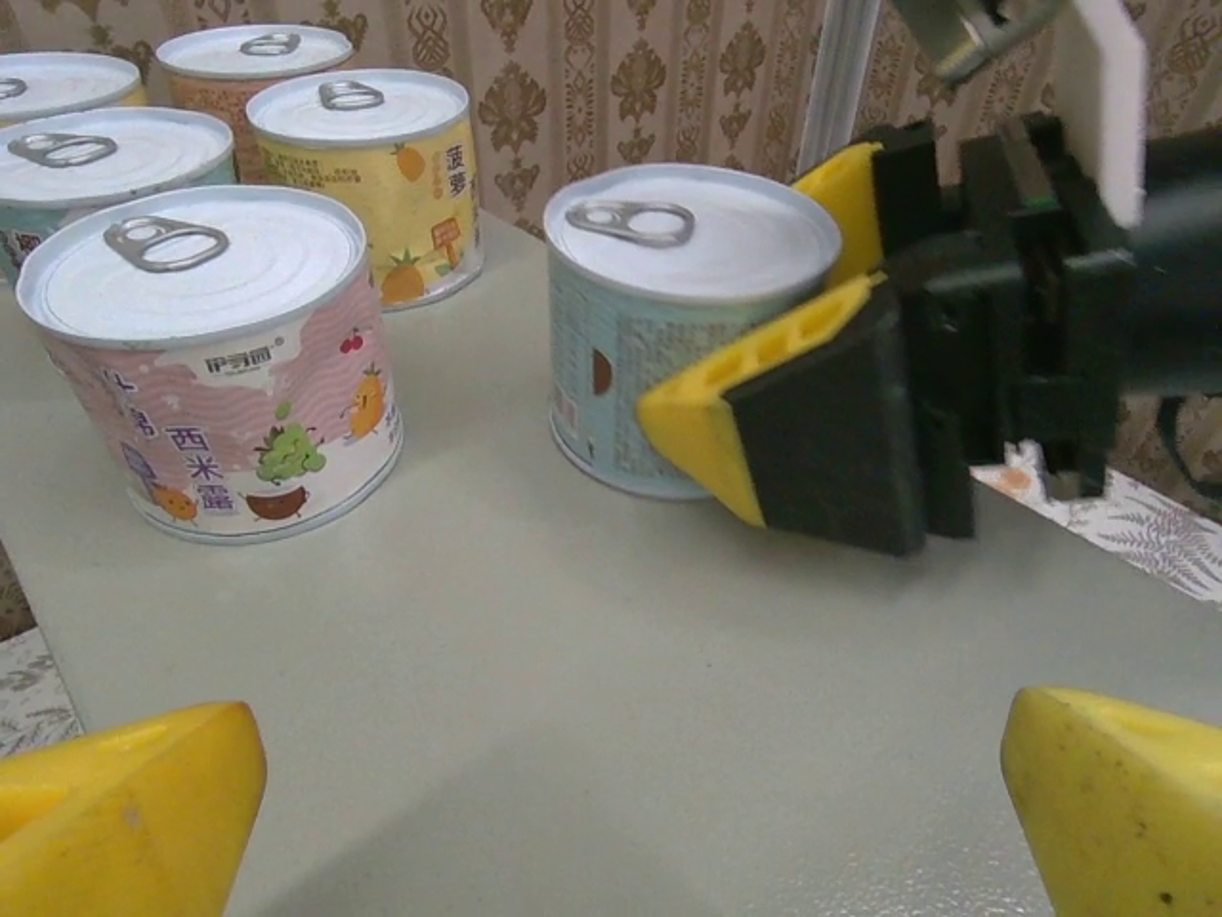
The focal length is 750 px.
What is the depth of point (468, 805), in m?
0.141
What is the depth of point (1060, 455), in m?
0.154
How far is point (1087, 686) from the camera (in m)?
0.163
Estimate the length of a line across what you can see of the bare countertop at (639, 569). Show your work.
True size ~ 27.7 cm
Opposite edges: (18, 569), (1133, 569)
Apparent size = 1133 - 18 = 1115 px
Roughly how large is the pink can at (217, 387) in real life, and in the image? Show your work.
True size ~ 9.5 cm
Opposite edges: (173, 191), (253, 541)
Apparent size = sqrt((253 - 173)**2 + (541 - 191)**2) = 359 px
